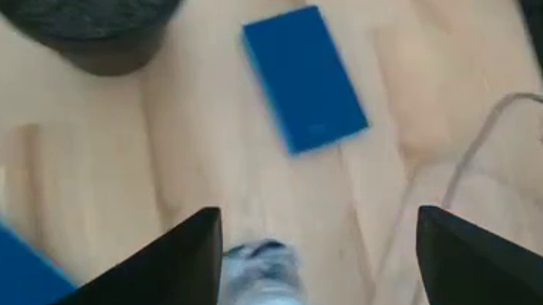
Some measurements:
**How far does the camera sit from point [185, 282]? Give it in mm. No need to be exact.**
About 77mm.

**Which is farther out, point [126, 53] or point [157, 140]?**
Point [157, 140] is more distant.

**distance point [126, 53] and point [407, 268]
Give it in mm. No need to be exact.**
My estimate is 245mm.

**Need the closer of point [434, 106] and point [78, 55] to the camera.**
Point [78, 55] is the nearer one.

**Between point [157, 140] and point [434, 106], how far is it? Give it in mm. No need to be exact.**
approx 219mm

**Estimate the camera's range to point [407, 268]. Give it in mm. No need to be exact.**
About 349mm.

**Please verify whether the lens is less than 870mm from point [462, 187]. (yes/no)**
Yes.

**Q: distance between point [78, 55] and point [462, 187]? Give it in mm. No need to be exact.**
approx 290mm

